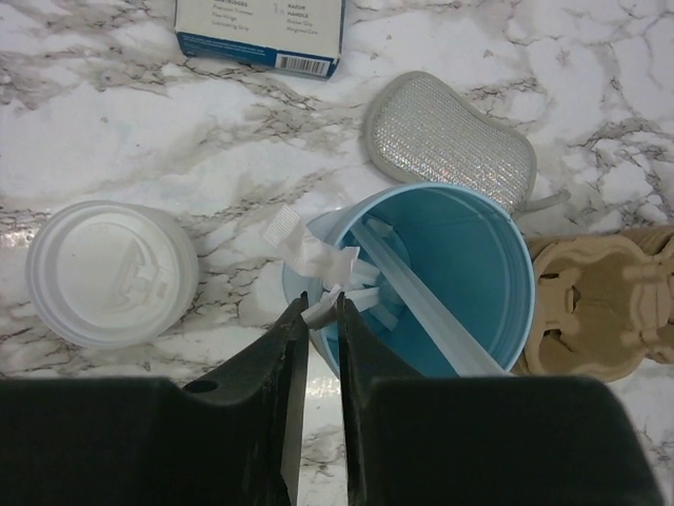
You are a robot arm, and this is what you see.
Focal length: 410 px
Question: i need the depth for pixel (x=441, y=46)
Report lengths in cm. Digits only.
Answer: 35

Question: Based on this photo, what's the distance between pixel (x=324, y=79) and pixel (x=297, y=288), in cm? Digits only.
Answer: 17

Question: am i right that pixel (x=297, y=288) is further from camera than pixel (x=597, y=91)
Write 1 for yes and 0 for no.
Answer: 0

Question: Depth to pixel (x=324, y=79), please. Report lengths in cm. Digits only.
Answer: 33

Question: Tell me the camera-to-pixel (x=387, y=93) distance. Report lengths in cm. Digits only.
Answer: 33

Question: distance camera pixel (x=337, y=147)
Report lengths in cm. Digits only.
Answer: 33

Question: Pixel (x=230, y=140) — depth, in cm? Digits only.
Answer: 31

